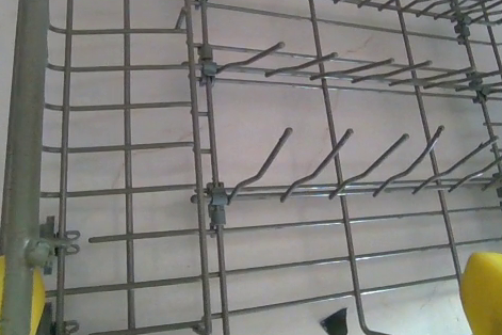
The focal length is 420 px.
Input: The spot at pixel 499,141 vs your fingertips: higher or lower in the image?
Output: higher
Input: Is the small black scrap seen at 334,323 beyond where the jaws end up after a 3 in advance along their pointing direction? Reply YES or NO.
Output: YES
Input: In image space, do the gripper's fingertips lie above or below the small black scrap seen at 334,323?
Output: above
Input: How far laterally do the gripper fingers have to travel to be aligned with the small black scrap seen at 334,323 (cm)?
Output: right 6.8 cm
